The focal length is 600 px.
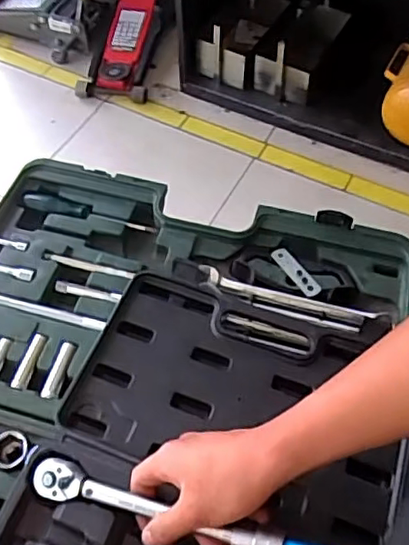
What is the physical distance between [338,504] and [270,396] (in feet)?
0.370

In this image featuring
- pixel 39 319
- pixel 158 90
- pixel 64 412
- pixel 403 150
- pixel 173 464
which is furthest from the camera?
pixel 158 90

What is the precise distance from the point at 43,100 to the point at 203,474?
183.7 cm

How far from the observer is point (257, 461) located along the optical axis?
0.481 meters

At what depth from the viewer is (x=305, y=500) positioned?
22.16 inches

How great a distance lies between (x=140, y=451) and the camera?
1.934 feet

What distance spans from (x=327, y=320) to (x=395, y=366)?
0.275 metres

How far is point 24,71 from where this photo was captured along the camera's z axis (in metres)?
2.172

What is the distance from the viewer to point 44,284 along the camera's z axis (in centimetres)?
73.3

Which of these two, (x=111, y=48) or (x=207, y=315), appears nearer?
(x=207, y=315)

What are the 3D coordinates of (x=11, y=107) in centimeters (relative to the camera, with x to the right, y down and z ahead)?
(-66.8, -57.0, 202.6)

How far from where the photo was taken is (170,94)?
2.079 metres

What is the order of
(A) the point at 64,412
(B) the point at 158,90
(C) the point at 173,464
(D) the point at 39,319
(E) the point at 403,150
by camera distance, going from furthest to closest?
(B) the point at 158,90, (E) the point at 403,150, (D) the point at 39,319, (A) the point at 64,412, (C) the point at 173,464

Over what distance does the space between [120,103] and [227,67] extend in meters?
0.399

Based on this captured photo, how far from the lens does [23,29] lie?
7.092 feet

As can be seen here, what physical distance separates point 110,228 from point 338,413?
0.420m

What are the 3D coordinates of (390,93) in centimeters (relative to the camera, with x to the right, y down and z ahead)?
(56.5, -54.5, 179.2)

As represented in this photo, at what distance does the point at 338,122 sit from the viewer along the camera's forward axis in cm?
196.1

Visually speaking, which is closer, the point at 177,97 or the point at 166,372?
the point at 166,372

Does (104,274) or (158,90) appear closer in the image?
(104,274)

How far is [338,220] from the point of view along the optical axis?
2.501 feet

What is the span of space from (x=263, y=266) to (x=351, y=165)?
4.184 feet

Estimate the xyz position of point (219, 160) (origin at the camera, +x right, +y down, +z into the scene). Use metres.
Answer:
(0.048, -0.372, 1.969)
